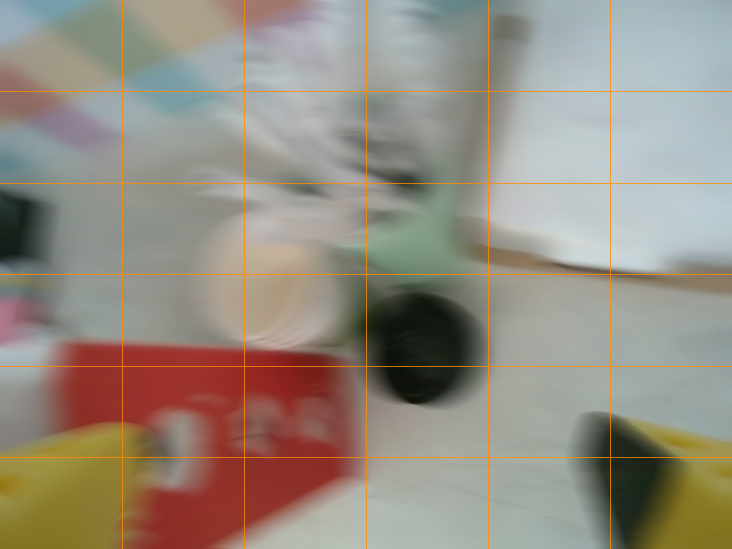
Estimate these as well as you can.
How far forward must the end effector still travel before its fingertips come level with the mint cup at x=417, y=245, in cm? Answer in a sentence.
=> Looking down the gripper's axis, the fingertips are behind the mint cup at x=417, y=245 by 21.6 cm.
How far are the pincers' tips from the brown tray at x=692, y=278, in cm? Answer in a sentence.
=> The separation between the fingertips and the brown tray at x=692, y=278 measures 31.7 cm.
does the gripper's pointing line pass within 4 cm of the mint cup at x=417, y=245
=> nope
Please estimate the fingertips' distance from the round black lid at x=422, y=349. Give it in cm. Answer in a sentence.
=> The straight-line distance between the gripper tips and the round black lid at x=422, y=349 is 29.1 cm.
